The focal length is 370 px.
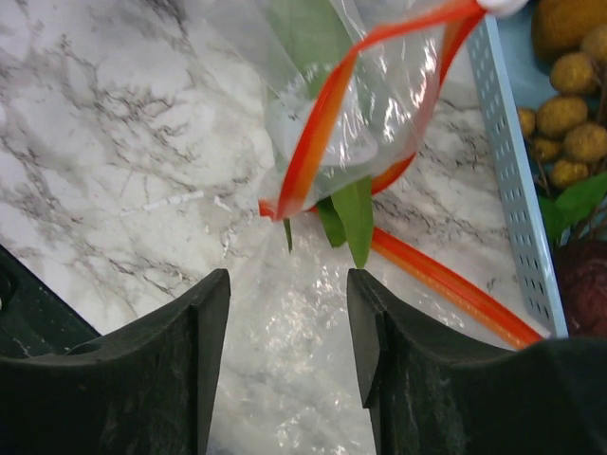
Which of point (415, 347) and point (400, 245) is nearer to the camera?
point (415, 347)

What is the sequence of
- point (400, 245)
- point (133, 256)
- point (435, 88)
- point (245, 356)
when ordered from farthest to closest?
point (133, 256)
point (245, 356)
point (400, 245)
point (435, 88)

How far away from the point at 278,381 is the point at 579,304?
0.226 m

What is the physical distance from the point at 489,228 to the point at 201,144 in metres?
0.250

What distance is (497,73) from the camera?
20.1 cm

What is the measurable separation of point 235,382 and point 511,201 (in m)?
0.262

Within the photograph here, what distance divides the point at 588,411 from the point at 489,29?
22.4 centimetres

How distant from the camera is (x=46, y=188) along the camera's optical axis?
0.375 meters

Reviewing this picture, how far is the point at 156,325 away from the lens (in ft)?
0.291

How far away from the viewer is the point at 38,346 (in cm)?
37.5

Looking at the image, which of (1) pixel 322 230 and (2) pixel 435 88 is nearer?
(2) pixel 435 88

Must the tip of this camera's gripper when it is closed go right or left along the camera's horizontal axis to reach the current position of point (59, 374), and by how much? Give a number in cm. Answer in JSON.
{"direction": "left", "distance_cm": 2.2}

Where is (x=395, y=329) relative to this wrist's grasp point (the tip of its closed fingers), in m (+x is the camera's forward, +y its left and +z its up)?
(-0.065, -0.027, -0.005)

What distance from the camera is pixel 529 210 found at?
20.3 centimetres

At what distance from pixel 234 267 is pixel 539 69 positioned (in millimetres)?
280

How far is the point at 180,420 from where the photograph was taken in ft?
0.275

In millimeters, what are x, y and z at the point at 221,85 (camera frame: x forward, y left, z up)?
(330, 74, 127)

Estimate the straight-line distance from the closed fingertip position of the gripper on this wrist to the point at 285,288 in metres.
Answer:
0.169

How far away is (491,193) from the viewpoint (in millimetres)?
277

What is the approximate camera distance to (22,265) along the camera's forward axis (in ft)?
1.256

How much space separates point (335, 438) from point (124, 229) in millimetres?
265

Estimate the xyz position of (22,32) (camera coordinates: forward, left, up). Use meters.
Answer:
(0.383, 0.293, 0.204)

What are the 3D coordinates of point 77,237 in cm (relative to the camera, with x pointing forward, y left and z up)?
(36.6, 22.6, -0.8)

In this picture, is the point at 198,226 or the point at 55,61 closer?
the point at 198,226

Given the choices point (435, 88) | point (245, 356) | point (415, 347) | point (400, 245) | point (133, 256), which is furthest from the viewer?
point (133, 256)

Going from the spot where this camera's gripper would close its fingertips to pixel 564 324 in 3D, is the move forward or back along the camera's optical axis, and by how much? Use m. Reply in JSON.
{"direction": "forward", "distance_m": 0.044}

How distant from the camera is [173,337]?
0.271 ft
